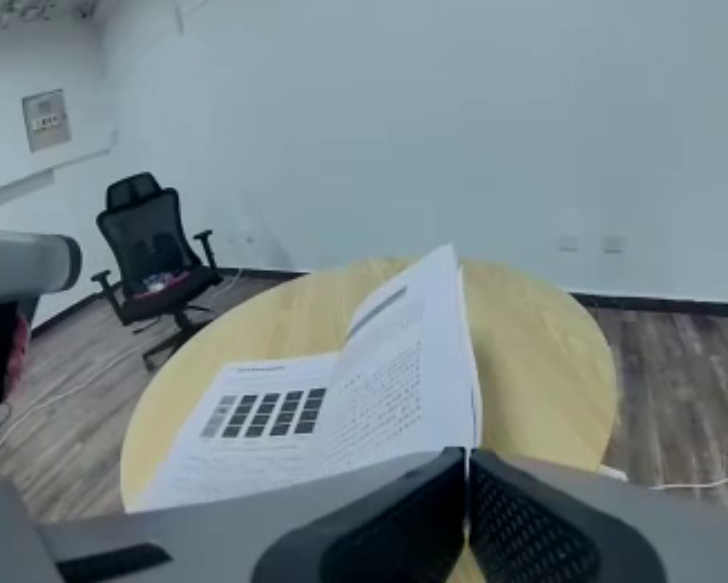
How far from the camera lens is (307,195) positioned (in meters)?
2.252

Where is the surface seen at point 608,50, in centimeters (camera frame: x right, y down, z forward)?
(94.3, -103.7, 97.5)

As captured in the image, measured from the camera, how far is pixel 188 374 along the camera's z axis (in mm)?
460

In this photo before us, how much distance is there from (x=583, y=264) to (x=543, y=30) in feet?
3.738

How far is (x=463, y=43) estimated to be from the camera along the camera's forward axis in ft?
4.308

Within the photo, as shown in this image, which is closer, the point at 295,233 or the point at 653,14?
the point at 653,14

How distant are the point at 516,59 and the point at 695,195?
3.386ft

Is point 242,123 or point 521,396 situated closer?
point 521,396

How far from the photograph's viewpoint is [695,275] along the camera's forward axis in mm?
1121

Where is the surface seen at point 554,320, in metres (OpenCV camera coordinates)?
(0.232, 0.037, 0.369)

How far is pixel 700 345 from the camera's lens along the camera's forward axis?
1039 millimetres

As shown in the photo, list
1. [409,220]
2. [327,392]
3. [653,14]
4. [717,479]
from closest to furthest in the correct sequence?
1. [327,392]
2. [717,479]
3. [653,14]
4. [409,220]

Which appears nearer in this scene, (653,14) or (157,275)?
(653,14)

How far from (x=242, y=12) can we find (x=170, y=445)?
101.90 inches

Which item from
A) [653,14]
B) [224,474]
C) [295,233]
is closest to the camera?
[224,474]

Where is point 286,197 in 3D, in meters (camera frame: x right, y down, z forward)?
(-0.546, -0.639, 2.365)

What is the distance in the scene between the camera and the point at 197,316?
7.329 feet

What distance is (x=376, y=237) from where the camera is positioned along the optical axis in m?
2.100

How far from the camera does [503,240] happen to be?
5.381 feet

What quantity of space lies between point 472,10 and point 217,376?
1712mm

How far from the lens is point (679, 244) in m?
1.118

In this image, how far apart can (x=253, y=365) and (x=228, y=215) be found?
2.680 metres

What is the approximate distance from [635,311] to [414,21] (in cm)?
187.9
